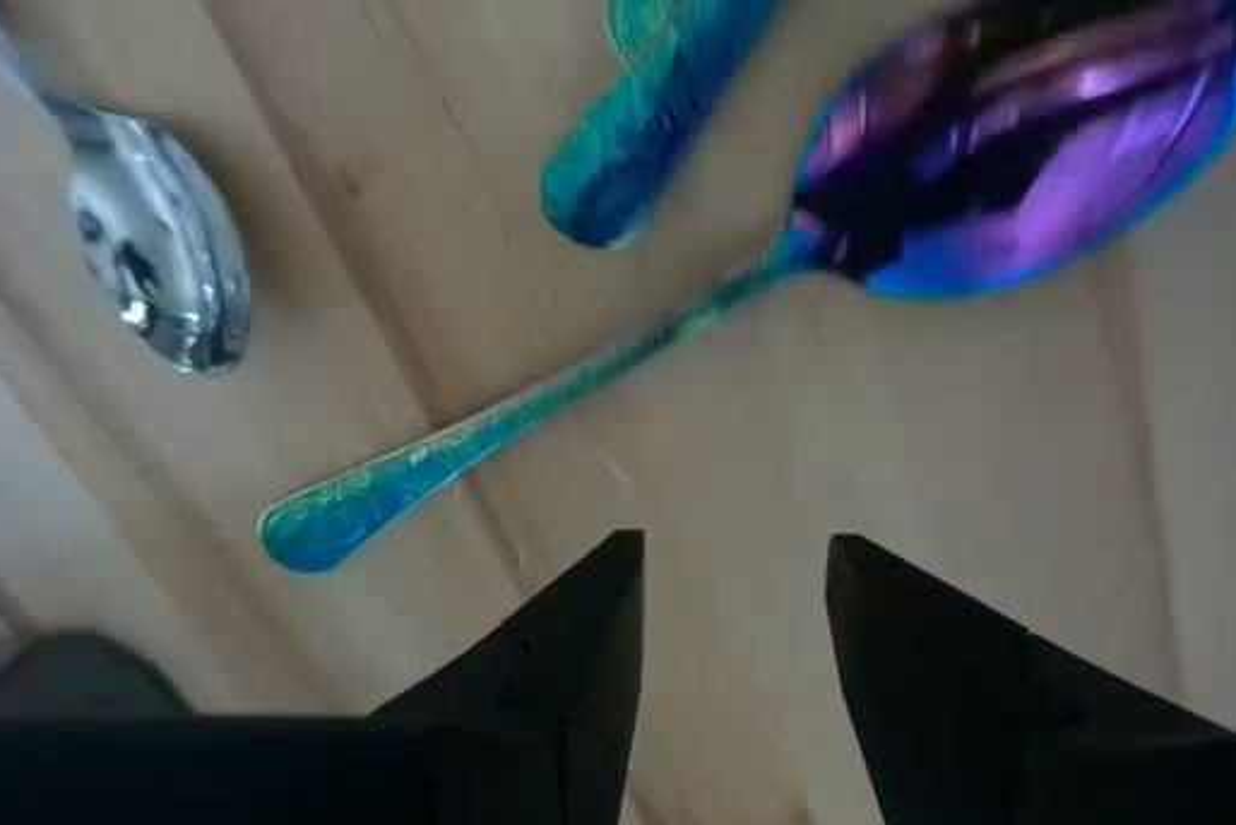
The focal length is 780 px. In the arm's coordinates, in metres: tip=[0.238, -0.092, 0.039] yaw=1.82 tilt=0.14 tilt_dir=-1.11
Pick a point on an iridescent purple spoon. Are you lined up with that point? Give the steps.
Iridescent purple spoon: at (1040, 116)
Spot straight below the gripper: (766, 433)
Offset right in the image: about 0.037 m
Offset up in the image: about 0.061 m
Image right, in the arm's axes = (cos(yaw), sin(yaw)) = (cos(1.82), sin(1.82)) = (-0.247, 0.969)
Image up, in the arm's axes = (-sin(yaw), cos(yaw)) = (-0.969, -0.247)
Move = offset right * image right + offset up * image up = 0.037 * (-0.247, 0.969) + 0.061 * (-0.969, -0.247) = (-0.068, 0.021) m
Target = tip + move = (0.238, -0.092) + (-0.068, 0.021) = (0.170, -0.071) m
Distance to move = sqrt((-0.068)^2 + 0.021^2) = 0.071 m
Lined up (within 0.02 m)? 0.071 >= 0.02, so no
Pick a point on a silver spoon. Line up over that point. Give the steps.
Silver spoon: at (157, 232)
Spot straight below the gripper: (766, 433)
Offset right in the image: about -0.110 m
Offset up in the image: about 0.042 m
Image right, in the arm's axes = (cos(yaw), sin(yaw)) = (cos(1.82), sin(1.82)) = (-0.247, 0.969)
Image up, in the arm's axes = (-sin(yaw), cos(yaw)) = (-0.969, -0.247)
Move = offset right * image right + offset up * image up = -0.110 * (-0.247, 0.969) + 0.042 * (-0.969, -0.247) = (-0.014, -0.117) m
Target = tip + move = (0.238, -0.092) + (-0.014, -0.117) = (0.224, -0.209) m
Distance to move = sqrt((-0.014)^2 + (-0.117)^2) = 0.118 m
Already lined up (within 0.02 m)? 0.118 >= 0.02, so no
